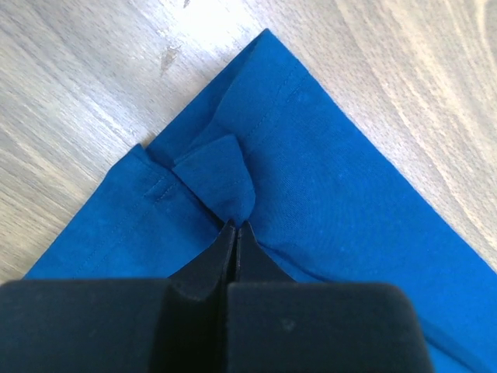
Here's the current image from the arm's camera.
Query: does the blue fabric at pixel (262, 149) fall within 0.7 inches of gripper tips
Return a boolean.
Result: False
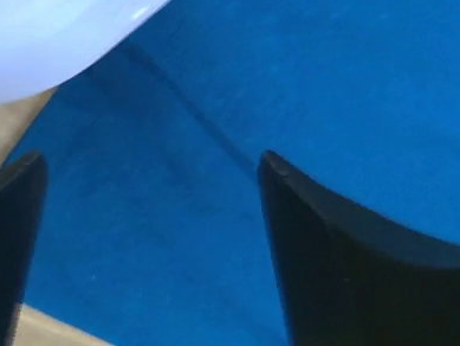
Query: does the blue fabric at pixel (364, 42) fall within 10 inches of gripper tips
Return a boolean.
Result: True
